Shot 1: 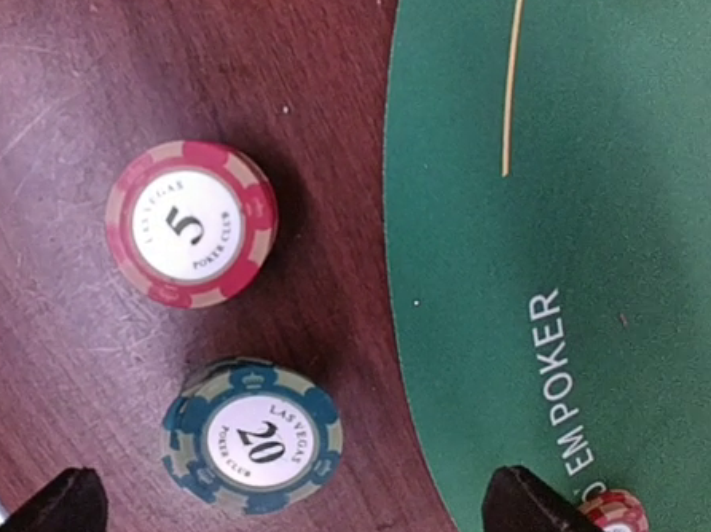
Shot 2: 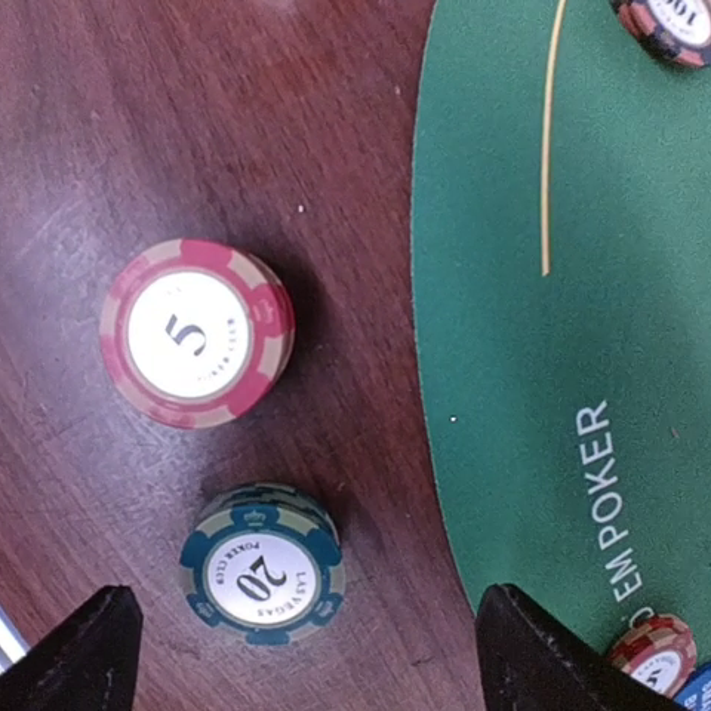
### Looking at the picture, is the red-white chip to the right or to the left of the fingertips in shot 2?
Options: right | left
left

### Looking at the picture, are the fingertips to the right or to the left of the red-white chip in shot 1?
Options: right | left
right

